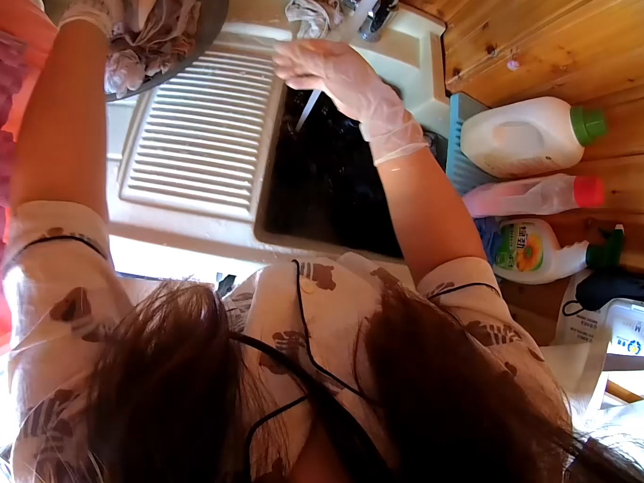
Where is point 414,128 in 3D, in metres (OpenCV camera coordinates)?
(0.099, -0.116, 0.275)

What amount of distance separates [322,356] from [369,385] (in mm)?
43

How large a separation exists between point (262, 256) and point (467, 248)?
288 mm

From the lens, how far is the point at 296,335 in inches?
9.28

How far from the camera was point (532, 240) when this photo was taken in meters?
0.411

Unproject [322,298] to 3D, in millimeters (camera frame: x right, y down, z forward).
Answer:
(1, 53, 267)

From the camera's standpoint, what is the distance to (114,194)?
0.379 meters

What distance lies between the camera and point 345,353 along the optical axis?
0.201 m

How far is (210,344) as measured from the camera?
0.523ft

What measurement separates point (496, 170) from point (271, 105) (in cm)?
41.9

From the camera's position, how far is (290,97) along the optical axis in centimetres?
54.3

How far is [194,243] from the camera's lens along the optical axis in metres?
0.406

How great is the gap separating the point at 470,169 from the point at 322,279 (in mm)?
375

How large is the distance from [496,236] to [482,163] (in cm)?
14.2

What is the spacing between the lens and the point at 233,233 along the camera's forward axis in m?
0.425

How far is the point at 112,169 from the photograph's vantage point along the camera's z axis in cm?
37.5

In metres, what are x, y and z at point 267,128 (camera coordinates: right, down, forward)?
(-0.087, -0.186, 0.446)
